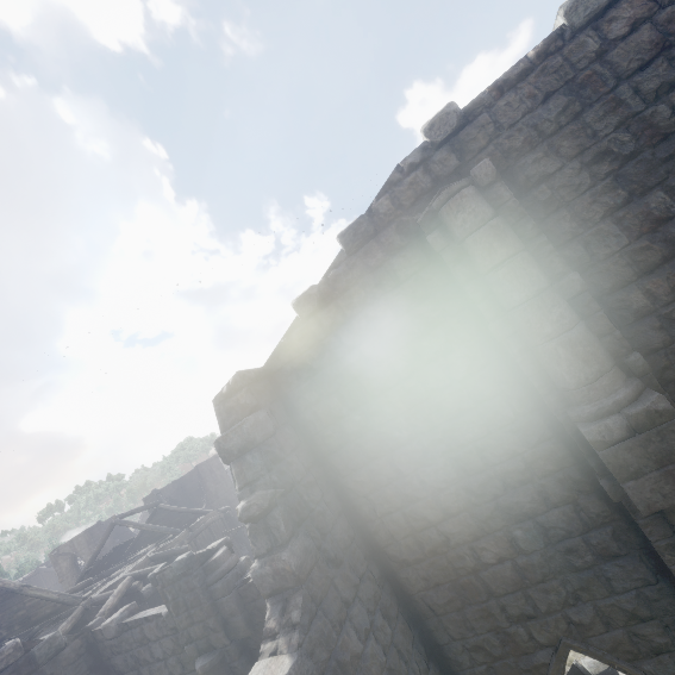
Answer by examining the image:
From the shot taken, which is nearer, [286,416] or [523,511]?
[523,511]

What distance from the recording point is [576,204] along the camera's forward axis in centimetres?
552

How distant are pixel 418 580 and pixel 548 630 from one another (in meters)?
2.07

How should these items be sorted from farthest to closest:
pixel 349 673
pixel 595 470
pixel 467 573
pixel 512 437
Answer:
pixel 467 573 > pixel 512 437 > pixel 595 470 > pixel 349 673

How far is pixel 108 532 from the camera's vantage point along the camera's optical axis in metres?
27.3

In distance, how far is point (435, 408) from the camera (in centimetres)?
649

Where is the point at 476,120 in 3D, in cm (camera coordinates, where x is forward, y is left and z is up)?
(590, -216, 336)

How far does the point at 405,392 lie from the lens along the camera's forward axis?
21.8 feet

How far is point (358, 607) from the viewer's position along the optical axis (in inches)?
235

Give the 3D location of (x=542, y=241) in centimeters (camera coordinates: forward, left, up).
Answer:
(545, -292, 138)

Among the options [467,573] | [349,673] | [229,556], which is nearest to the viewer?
[349,673]

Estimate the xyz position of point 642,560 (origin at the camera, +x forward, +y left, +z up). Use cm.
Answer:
(560, -442, -323)

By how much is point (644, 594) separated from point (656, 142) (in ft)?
21.0

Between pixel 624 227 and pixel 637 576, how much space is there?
5.05 m

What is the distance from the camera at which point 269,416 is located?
693cm

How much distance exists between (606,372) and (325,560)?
488 centimetres

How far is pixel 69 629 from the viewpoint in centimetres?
1648

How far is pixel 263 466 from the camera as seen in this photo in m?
6.12

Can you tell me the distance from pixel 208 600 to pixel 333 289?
7.29m

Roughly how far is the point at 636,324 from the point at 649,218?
1.45m

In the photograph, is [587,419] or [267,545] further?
[267,545]

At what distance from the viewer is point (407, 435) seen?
670 centimetres

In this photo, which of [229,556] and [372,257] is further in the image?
[229,556]
